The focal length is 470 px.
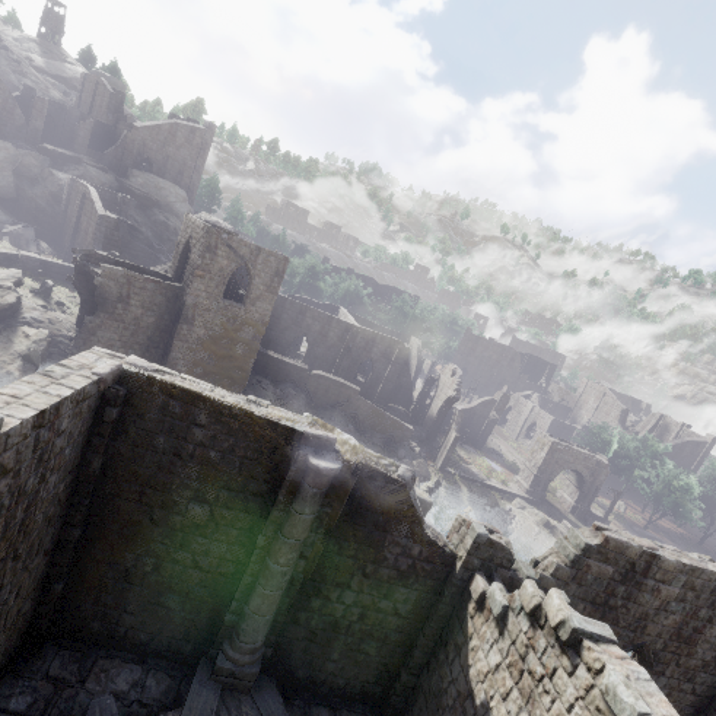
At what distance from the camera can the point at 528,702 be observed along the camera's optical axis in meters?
7.76

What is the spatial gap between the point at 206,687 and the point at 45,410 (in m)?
7.29

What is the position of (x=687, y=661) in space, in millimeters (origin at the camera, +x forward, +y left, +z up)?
(12607, -9657, -8894)

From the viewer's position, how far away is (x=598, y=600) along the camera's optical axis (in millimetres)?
11808

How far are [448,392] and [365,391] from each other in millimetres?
9792

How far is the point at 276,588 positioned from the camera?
399 inches

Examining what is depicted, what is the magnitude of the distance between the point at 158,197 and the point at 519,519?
57115 millimetres

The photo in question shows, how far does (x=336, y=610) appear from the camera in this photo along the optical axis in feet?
36.4

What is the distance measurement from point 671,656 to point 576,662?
8.57m

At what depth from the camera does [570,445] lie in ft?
153

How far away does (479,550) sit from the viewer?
10.9 metres

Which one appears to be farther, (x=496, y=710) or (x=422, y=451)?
(x=422, y=451)

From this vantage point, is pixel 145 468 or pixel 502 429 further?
pixel 502 429

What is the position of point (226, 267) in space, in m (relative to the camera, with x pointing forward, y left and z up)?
(32.20, 8.68, 5.90)

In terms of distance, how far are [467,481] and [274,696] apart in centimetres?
3464

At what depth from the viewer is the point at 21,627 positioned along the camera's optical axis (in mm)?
9555

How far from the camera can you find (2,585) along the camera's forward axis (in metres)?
7.83

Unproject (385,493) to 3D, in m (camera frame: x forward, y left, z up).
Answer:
(10.62, -0.67, -3.19)

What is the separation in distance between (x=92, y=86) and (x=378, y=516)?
82724mm

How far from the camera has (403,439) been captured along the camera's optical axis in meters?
42.1

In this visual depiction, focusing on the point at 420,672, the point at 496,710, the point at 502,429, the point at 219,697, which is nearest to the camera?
the point at 496,710

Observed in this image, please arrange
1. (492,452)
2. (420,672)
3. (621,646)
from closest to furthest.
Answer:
(420,672), (621,646), (492,452)

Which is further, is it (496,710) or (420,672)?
(420,672)
